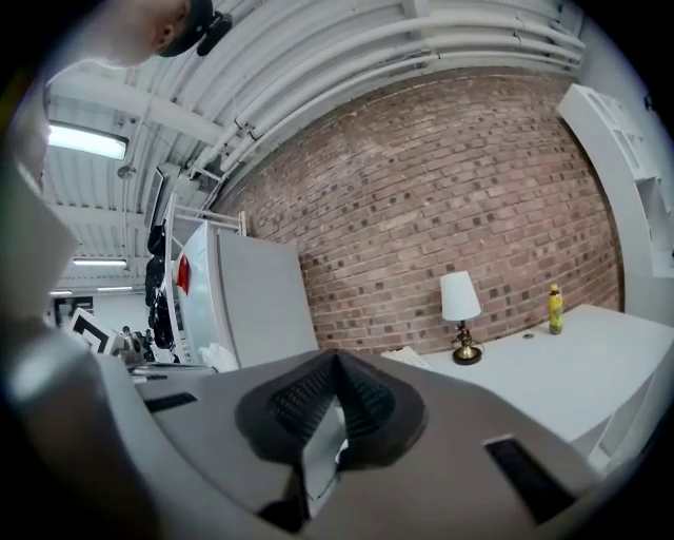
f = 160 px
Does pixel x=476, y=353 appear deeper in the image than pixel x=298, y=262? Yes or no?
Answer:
No
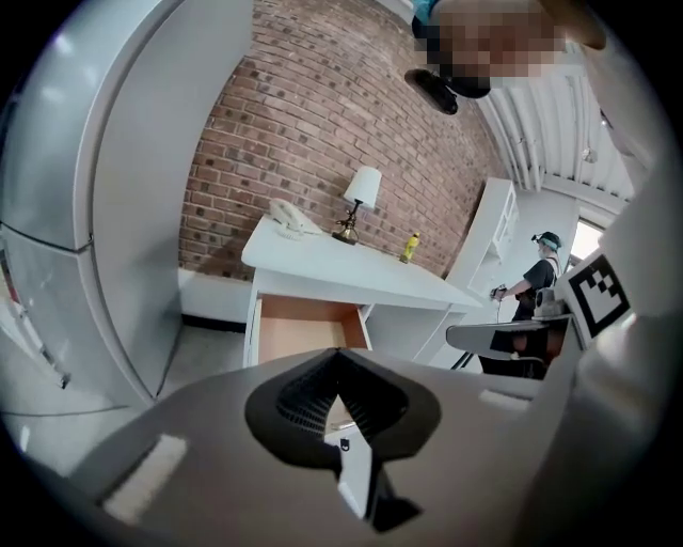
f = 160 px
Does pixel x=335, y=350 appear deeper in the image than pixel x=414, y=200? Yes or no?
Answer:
No
